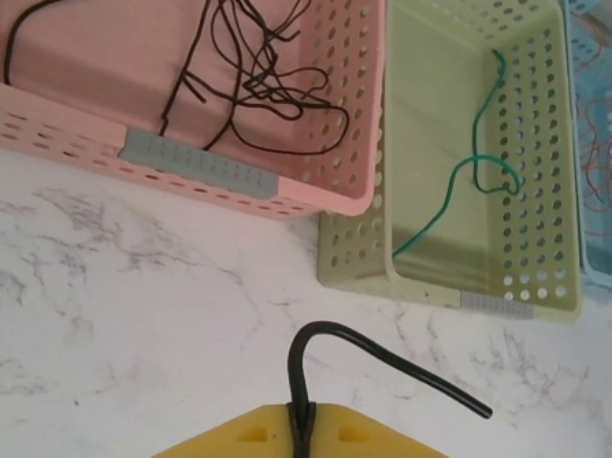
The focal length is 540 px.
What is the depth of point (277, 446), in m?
0.077
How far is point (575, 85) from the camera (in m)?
0.631
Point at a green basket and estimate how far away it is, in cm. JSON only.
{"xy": [501, 253], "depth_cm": 48.1}
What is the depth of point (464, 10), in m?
0.479
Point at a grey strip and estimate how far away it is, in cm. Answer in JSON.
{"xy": [145, 149], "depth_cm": 23.9}
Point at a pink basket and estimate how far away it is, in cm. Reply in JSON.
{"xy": [97, 55], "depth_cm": 31.3}
